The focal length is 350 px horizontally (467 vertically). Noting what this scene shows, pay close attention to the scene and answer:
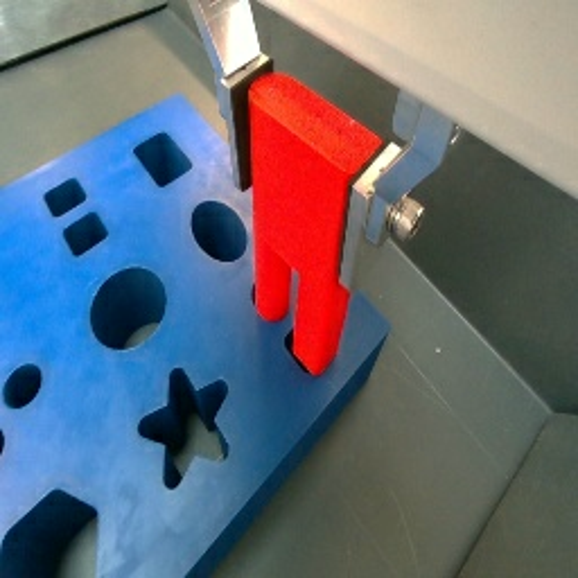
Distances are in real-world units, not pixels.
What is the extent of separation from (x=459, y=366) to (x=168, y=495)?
20.2cm

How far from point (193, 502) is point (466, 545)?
156 mm

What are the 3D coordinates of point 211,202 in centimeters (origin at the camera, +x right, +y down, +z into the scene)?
(-4.9, -4.5, 24.2)

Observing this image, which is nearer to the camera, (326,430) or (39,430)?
(39,430)

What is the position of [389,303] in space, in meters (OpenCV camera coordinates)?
(0.082, 0.009, 0.271)

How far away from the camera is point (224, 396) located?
7.63 inches

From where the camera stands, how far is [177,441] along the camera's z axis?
0.686 ft

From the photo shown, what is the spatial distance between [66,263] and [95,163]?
0.226 feet

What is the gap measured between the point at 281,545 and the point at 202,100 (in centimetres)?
32.7

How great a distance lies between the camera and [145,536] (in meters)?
0.151

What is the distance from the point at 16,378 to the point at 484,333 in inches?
11.80

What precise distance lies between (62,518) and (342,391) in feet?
0.494

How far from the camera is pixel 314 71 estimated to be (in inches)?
12.36

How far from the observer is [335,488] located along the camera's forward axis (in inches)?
8.25

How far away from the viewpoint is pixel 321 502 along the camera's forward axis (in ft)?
0.676

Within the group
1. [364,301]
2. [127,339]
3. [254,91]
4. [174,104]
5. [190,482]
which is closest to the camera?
[254,91]

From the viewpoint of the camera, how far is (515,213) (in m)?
0.225

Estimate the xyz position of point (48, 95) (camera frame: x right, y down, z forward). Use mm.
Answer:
(-247, -153, 368)

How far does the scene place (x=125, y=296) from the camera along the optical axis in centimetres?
22.5

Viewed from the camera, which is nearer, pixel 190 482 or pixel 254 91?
pixel 254 91

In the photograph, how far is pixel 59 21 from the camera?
40.6 cm

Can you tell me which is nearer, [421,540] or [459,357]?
[421,540]

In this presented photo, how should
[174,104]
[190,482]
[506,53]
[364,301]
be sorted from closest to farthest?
[506,53], [190,482], [364,301], [174,104]
